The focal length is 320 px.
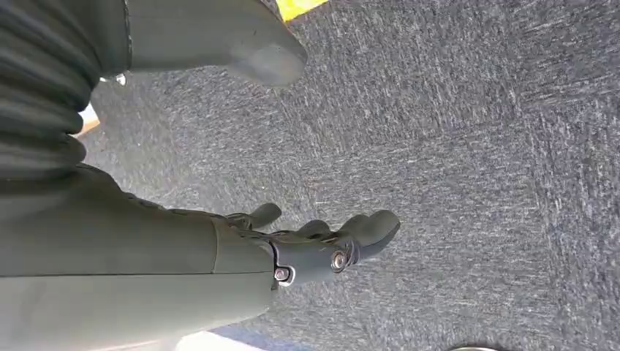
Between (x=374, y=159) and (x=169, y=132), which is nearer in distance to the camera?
(x=374, y=159)

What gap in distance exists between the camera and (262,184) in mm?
957

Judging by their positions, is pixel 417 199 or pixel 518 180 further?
pixel 417 199

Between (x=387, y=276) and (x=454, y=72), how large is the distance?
0.533m

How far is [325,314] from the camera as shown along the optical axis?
41.43 inches

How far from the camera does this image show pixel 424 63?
0.581m

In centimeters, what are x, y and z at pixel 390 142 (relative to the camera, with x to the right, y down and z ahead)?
(17.2, -7.5, 68.1)

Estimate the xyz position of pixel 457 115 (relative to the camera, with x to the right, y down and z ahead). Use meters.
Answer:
(0.274, -0.117, 0.587)

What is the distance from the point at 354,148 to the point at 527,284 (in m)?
0.459

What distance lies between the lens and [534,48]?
0.488 meters

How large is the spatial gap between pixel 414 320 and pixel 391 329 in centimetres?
9.4

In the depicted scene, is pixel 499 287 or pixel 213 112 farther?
pixel 213 112

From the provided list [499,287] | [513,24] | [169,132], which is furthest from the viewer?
[169,132]

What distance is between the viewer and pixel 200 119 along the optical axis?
992 mm

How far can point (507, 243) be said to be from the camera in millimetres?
636

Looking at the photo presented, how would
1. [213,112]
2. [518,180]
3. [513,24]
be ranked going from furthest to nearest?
[213,112] → [518,180] → [513,24]

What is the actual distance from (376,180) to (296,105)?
10.36 inches

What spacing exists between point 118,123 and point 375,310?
3.985 feet

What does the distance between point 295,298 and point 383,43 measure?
2.844 ft

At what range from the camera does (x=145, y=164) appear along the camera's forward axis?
1.304 meters

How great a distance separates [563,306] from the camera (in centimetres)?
62.8

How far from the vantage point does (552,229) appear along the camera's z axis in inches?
22.88

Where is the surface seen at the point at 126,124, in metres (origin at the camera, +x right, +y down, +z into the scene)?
(-0.743, -0.214, 1.265)
